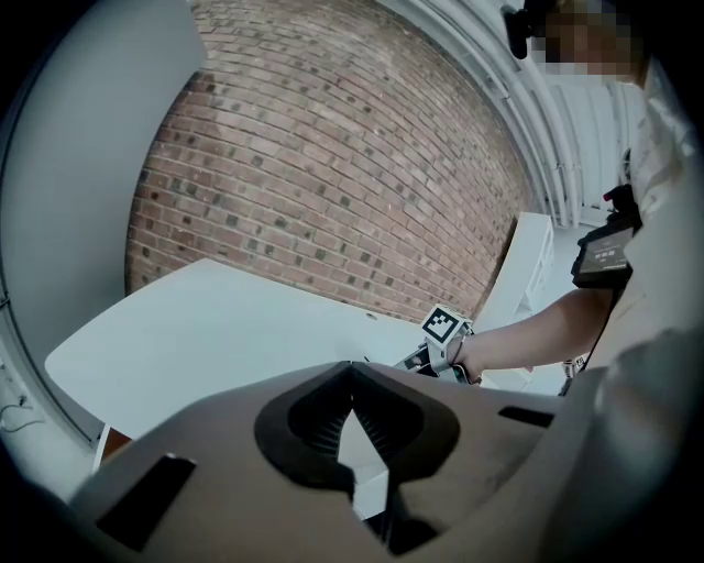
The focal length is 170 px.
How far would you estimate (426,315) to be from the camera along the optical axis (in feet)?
3.368

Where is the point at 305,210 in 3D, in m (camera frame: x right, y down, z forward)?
(-0.177, -0.279, 0.599)

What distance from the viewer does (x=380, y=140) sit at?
1.909ft

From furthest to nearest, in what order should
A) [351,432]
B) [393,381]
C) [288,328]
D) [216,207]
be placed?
1. [216,207]
2. [288,328]
3. [351,432]
4. [393,381]

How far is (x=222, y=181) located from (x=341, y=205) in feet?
1.522

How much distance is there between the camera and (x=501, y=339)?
21.7cm

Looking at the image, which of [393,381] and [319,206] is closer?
[393,381]

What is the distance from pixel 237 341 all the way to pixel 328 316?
335mm

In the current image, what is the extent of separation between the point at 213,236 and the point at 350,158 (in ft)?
2.010

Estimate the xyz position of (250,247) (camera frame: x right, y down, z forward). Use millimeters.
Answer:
(-389, -135, 578)

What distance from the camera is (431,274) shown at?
0.922m

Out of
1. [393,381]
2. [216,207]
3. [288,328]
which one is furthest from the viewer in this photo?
[216,207]

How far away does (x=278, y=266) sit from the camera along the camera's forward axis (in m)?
0.638

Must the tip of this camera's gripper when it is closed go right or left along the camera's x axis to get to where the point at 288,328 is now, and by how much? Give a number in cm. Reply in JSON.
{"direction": "left", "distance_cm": 17.2}

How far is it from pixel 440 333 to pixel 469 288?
3.636ft

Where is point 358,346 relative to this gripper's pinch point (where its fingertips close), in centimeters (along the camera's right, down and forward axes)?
(1.2, 13.7, 36.7)

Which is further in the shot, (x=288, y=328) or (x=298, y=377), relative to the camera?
(x=288, y=328)

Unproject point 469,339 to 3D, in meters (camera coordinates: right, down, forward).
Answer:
(0.214, 0.103, 0.259)

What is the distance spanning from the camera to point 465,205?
84.3 cm

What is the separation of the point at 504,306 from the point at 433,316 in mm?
1255

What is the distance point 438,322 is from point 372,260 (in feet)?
1.684

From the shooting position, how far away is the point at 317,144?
0.522 meters

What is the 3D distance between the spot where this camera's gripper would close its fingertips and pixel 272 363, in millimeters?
257

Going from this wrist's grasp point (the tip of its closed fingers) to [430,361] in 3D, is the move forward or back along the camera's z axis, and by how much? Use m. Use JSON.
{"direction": "forward", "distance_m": 0.157}

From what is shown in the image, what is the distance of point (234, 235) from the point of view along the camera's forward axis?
0.543 metres

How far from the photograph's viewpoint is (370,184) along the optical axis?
64.0 centimetres

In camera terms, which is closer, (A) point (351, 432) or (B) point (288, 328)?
(A) point (351, 432)
